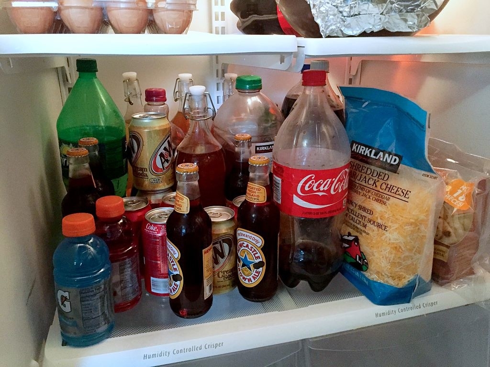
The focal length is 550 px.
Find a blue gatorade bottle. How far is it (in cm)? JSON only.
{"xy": [83, 283], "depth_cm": 70.6}
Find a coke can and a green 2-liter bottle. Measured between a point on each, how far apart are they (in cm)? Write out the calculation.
Coke can: pixel (156, 250), depth ≈ 79.0 cm
Green 2-liter bottle: pixel (94, 123), depth ≈ 87.8 cm
Gap across the image ≈ 22.4 cm
Depth gap = 87.8 - 79.0 = 8.8 cm
Distance = sqrt(gap across the image^2 + depth gap^2) = sqrt(22.4^2 + 8.8^2) = 24.1 cm
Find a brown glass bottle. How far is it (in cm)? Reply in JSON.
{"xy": [190, 248], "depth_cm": 74.4}
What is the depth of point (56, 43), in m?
0.626
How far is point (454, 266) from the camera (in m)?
0.843
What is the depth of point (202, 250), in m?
0.750
